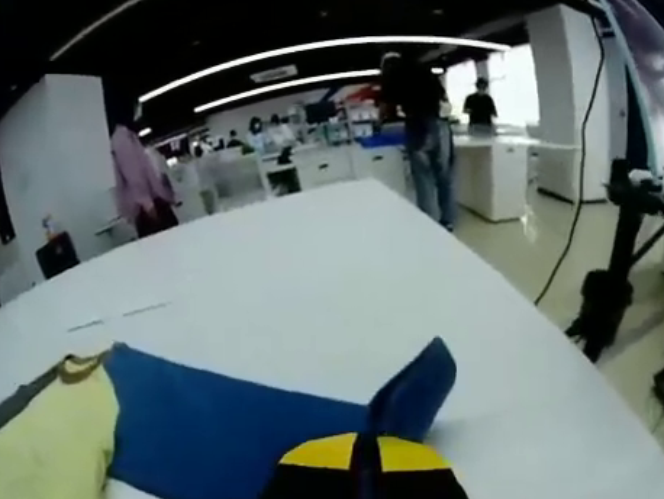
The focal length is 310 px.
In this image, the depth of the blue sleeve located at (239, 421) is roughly 20cm.
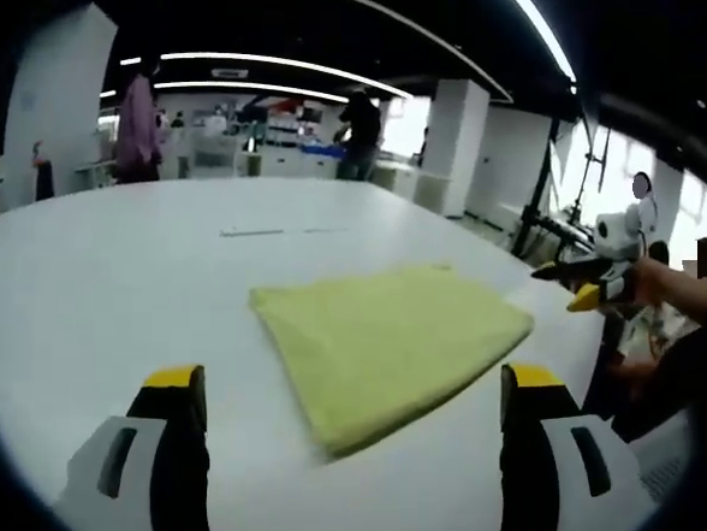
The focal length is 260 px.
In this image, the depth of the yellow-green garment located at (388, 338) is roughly 28cm.
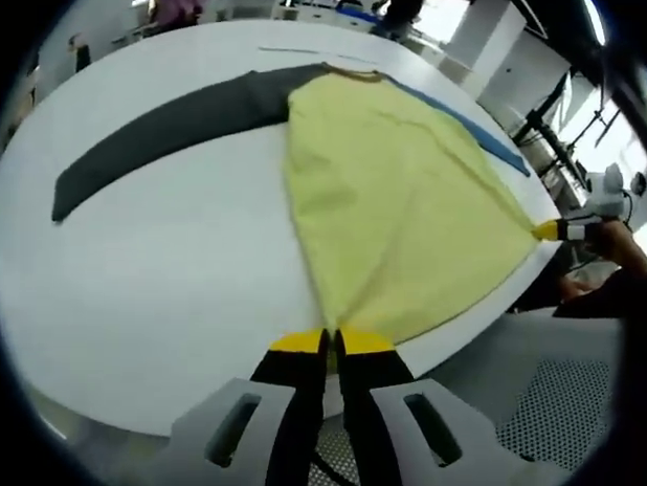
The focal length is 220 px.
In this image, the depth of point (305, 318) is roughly 13cm.
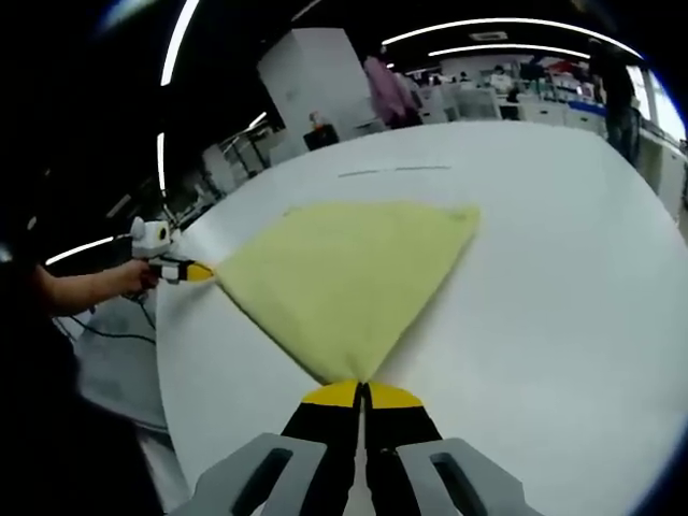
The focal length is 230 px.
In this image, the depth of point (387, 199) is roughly 33cm.
